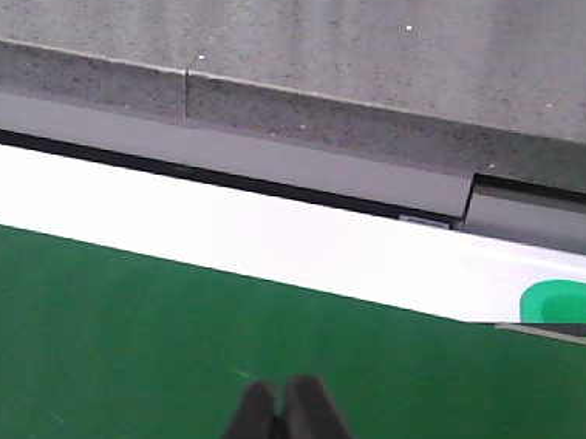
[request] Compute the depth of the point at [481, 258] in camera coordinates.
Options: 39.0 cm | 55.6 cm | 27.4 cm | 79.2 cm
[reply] 55.6 cm
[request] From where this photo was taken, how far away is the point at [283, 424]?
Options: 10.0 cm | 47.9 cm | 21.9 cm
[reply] 10.0 cm
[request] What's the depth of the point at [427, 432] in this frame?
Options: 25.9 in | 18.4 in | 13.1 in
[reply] 13.1 in
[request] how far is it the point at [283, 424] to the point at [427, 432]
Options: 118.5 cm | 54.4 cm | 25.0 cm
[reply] 25.0 cm
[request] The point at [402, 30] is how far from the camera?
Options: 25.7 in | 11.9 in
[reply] 25.7 in
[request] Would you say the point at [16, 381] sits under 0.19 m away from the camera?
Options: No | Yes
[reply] No
